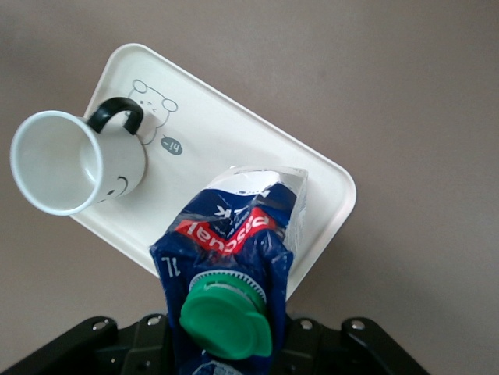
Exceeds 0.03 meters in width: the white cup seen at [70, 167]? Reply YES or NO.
YES
